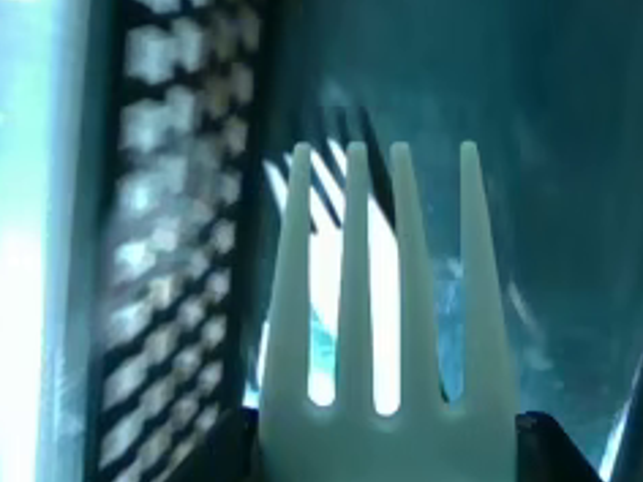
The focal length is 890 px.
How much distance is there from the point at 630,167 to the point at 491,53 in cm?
4.3

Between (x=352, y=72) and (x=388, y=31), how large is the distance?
13mm

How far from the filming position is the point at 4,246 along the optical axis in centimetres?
24.5

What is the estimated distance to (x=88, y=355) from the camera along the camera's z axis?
0.150 m

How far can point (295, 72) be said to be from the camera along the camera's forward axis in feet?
0.684

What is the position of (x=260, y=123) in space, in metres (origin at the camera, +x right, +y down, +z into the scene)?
(-0.014, -0.028, 0.210)

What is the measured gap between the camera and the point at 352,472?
8.7cm

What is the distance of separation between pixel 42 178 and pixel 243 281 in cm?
6.2

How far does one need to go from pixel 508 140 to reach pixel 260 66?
0.060 m

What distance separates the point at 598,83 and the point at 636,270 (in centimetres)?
4.8

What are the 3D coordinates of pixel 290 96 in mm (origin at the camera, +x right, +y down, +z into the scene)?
(-7, -35, 211)

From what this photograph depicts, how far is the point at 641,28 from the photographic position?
0.625 feet

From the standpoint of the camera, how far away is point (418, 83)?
20.4cm

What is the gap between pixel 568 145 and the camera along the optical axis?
0.667ft

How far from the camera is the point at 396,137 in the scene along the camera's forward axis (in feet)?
0.687

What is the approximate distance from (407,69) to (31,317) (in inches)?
4.93

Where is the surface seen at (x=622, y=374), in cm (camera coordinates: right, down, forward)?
(7.6, 3.3, 22.1)

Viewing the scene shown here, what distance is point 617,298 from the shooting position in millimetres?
214
